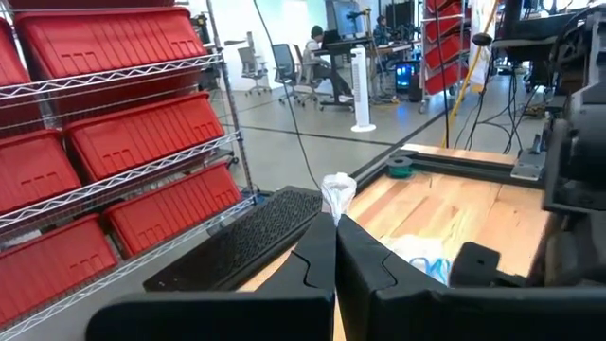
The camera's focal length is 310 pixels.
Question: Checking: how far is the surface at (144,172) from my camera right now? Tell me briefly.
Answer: The surface at (144,172) sits about 45.7 in away.

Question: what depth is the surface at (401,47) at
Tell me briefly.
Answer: Maybe 160.4 in.

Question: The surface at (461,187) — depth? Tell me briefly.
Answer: Roughly 27.4 in.

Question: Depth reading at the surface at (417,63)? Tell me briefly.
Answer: About 157.6 in from the camera.

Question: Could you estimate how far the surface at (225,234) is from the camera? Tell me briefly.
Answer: Somewhere near 36.3 in.

